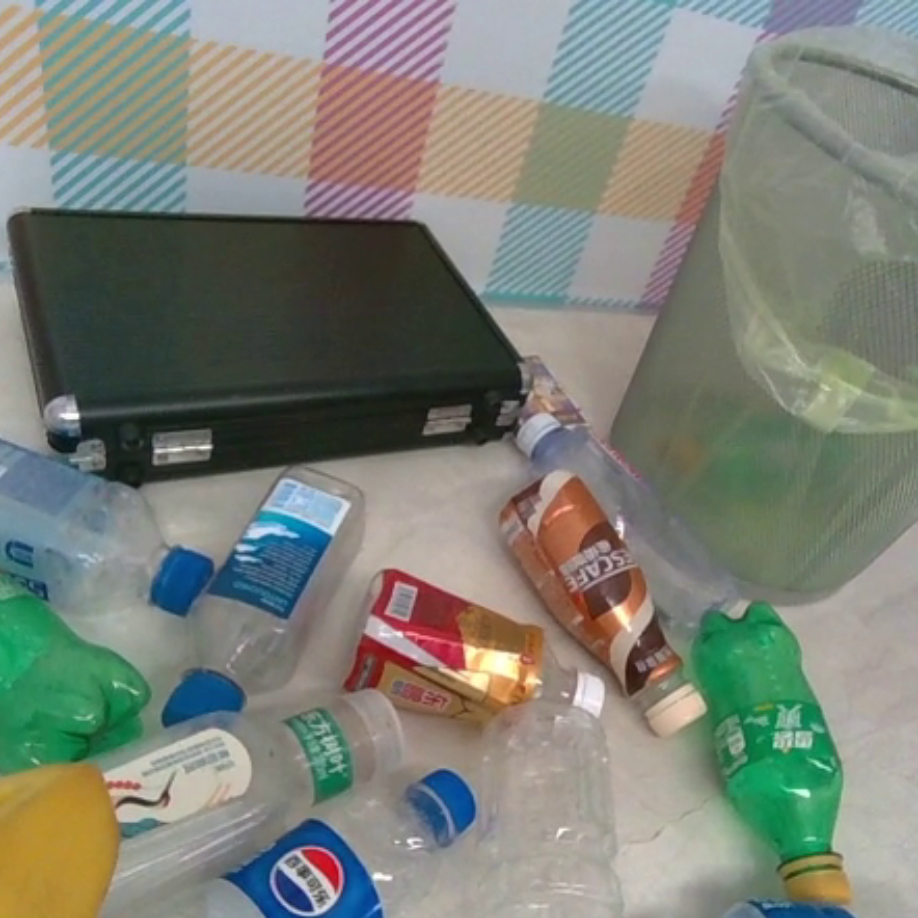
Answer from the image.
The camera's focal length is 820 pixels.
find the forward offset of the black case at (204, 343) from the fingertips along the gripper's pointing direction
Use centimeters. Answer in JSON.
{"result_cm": 40.2}
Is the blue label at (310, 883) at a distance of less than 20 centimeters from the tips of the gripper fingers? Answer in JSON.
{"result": false}
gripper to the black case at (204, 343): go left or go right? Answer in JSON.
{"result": "left"}
